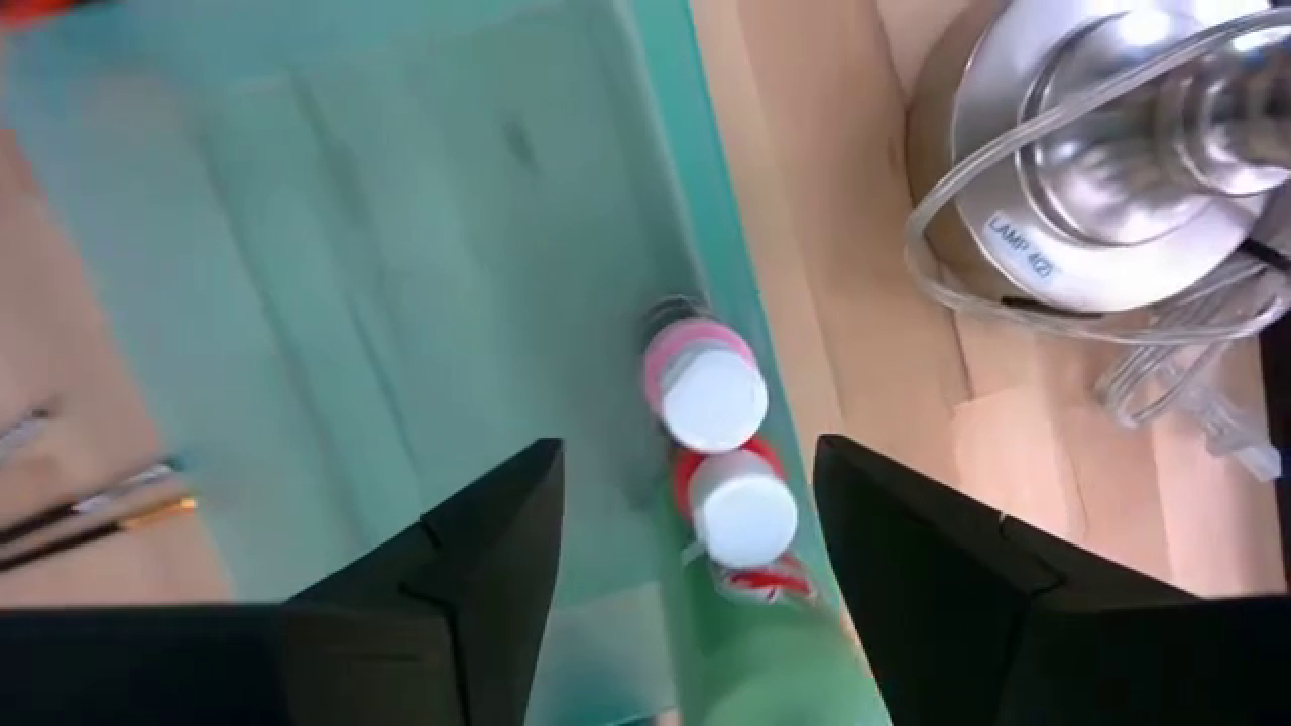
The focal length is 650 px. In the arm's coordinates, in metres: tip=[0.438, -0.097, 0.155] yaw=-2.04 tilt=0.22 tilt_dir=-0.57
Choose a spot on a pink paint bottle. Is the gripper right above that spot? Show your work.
Pink paint bottle: at (700, 376)
Going straight down, the gripper lands at: (679, 400)
Gap right in the image: about 0.006 m
Gap up in the image: about 0.006 m
Image right, in the arm's axes = (cos(yaw), sin(yaw)) = (cos(-2.04), sin(-2.04)) = (-0.452, -0.892)
Image up, in the arm's axes = (-sin(yaw), cos(yaw)) = (0.892, -0.452)
Move = gap right * image right + gap up * image up = 0.006 * (-0.452, -0.892) + 0.006 * (0.892, -0.452) = (0.003, -0.008) m
Target = tip + move = (0.438, -0.097) + (0.003, -0.008) = (0.441, -0.105) m
Length of the move = sqrt(0.003^2 + (-0.008)^2) = 0.009 m
Lined up (within 0.02 m)? 0.009 < 0.02, so yes
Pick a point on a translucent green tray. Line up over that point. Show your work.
Translucent green tray: at (392, 190)
Going straight down, the gripper lands at: (679, 400)
Gap right in the image: about -0.102 m
Gap up in the image: about 0.062 m
Image right, in the arm's axes = (cos(yaw), sin(yaw)) = (cos(-2.04), sin(-2.04)) = (-0.452, -0.892)
Image up, in the arm's axes = (-sin(yaw), cos(yaw)) = (0.892, -0.452)
Move = gap right * image right + gap up * image up = -0.102 * (-0.452, -0.892) + 0.062 * (0.892, -0.452) = (0.101, 0.063) m
Target = tip + move = (0.438, -0.097) + (0.101, 0.063) = (0.539, -0.034) m
Length of the move = sqrt(0.101^2 + 0.063^2) = 0.119 m
Lined up to begin with (within 0.02 m)? 0.119 >= 0.02, so no
